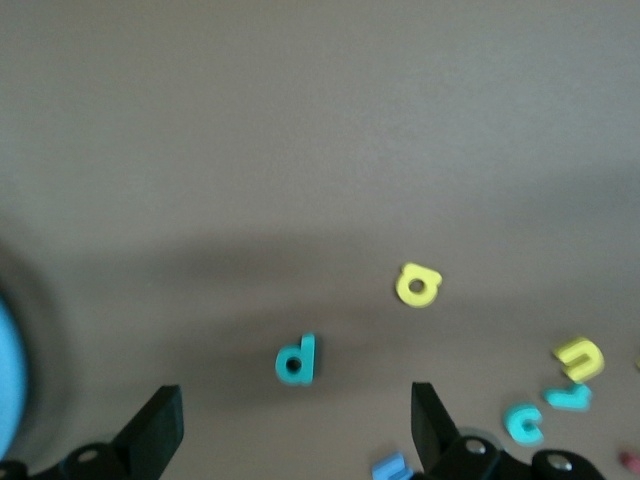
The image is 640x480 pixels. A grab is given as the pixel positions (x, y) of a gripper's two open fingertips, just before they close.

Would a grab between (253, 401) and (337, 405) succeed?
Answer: No

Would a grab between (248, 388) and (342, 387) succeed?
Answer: No

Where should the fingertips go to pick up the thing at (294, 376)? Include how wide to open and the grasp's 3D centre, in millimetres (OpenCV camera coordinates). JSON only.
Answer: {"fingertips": [[260, 356], [330, 358]], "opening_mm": 46, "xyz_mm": [-18, 74, 252]}

